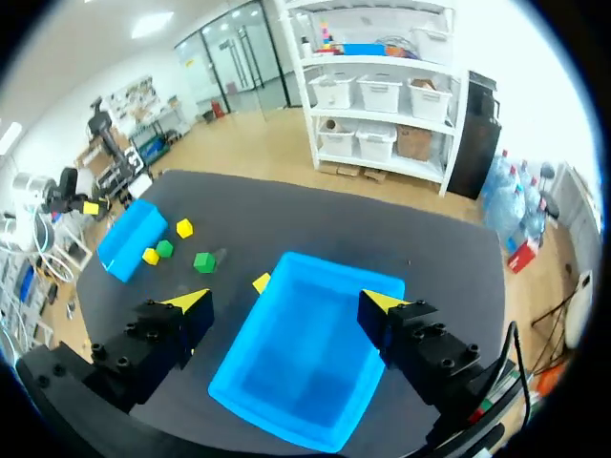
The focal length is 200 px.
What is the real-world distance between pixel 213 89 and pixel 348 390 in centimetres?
463.2

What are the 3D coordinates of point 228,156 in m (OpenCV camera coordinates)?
(-0.793, -0.808, 2.287)

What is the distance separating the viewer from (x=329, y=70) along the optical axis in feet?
4.498

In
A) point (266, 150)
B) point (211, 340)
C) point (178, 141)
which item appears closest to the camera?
point (211, 340)

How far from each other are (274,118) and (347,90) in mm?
2036

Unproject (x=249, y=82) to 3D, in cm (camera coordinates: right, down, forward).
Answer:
(-79.5, -254.3, 294.2)

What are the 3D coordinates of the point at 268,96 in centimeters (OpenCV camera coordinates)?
(-44.9, -227.9, 311.2)

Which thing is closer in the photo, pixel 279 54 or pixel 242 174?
pixel 242 174

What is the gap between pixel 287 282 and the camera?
0.955 feet

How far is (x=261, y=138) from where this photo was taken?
2.424 meters

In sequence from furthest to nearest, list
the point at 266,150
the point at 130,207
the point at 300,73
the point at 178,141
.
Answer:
the point at 178,141
the point at 266,150
the point at 300,73
the point at 130,207

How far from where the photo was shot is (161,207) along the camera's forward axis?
22.55 inches

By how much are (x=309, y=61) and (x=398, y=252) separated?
1.343 meters

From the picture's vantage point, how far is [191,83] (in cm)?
325.3

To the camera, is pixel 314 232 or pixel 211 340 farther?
pixel 314 232

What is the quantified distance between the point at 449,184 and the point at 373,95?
871mm

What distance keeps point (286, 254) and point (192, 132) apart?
4371 millimetres

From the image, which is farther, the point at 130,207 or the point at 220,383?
the point at 130,207

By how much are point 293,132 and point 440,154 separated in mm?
1732

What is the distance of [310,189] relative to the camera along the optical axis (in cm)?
46.9

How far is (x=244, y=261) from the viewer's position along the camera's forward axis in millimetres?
373

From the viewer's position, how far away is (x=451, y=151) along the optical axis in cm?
99.7

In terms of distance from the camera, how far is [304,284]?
1.017ft
